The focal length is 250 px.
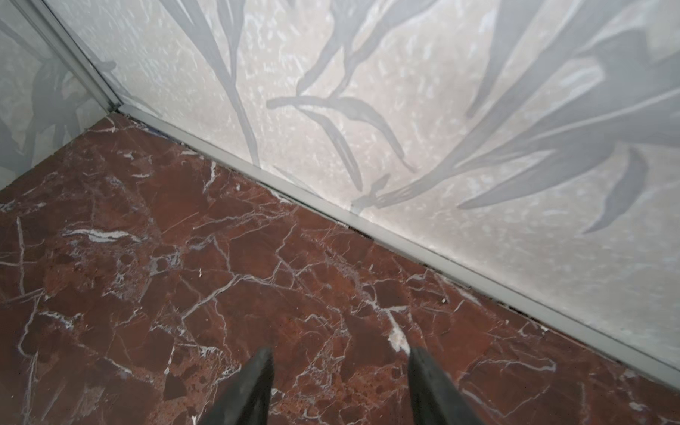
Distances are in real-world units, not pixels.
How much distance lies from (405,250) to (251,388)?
1.080 feet

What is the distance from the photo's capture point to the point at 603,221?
0.772ft

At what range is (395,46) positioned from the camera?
213 millimetres

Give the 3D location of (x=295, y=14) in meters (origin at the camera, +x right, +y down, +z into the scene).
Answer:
(-0.041, -0.172, 0.233)

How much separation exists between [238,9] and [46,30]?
1.484ft

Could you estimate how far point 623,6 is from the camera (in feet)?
0.466

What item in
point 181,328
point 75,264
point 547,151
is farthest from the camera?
point 75,264

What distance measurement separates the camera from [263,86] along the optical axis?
0.321 metres

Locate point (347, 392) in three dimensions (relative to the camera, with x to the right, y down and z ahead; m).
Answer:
(0.008, 0.192, 0.287)

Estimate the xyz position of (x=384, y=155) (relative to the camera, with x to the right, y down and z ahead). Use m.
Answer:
(0.053, -0.065, 0.307)

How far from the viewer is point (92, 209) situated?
404 mm

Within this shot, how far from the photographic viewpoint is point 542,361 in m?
0.305

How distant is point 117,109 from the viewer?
1.770ft

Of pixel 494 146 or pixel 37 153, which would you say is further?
pixel 37 153

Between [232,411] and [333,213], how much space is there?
0.354m

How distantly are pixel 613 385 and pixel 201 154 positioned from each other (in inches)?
26.14

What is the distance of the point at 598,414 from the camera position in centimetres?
28.1

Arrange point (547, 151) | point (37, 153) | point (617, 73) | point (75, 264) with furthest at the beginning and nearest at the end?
point (37, 153) > point (75, 264) > point (547, 151) > point (617, 73)

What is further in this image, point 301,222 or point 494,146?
point 301,222

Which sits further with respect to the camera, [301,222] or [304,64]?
[301,222]

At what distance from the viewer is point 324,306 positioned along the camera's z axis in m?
0.334

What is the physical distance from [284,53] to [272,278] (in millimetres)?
261

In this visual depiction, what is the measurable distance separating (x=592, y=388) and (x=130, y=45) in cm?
76.4
